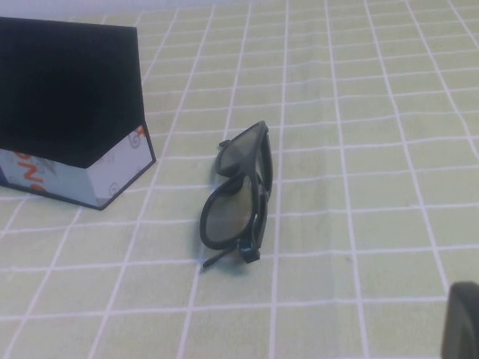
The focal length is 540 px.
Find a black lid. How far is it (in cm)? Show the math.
Location: (72, 91)
Endpoints: (72, 23), (72, 165)
Size in the image = 165 - 23 = 142 px
Physical size ≈ 10.7 cm
Depth = focal length * physical size / size in the image = 540 * 10.7 / 142 = 40.7 cm
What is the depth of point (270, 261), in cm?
33.6
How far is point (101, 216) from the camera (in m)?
0.391
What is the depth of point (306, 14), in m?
0.658
